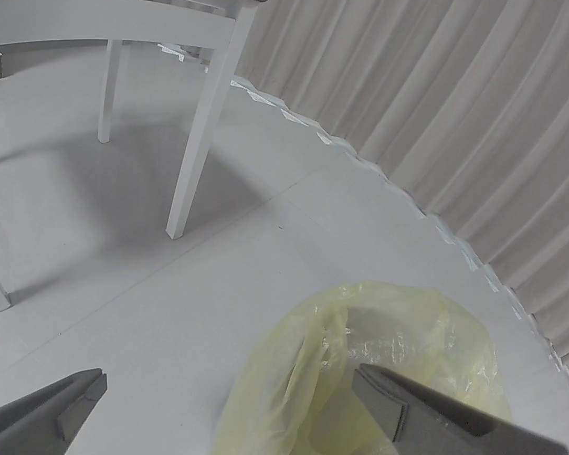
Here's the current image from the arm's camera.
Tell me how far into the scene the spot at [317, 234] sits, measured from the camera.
29.3 in
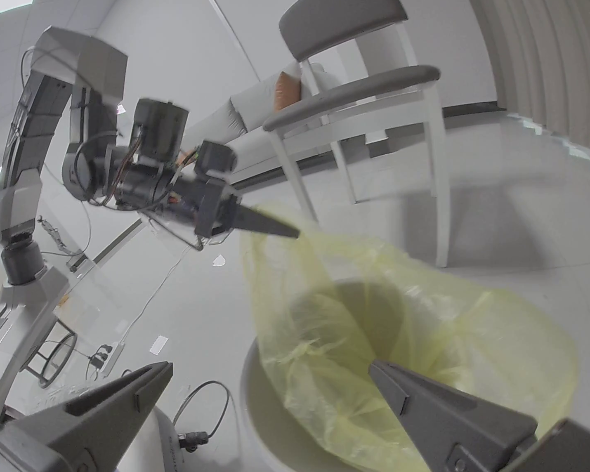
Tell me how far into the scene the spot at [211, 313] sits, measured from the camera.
26.8 in
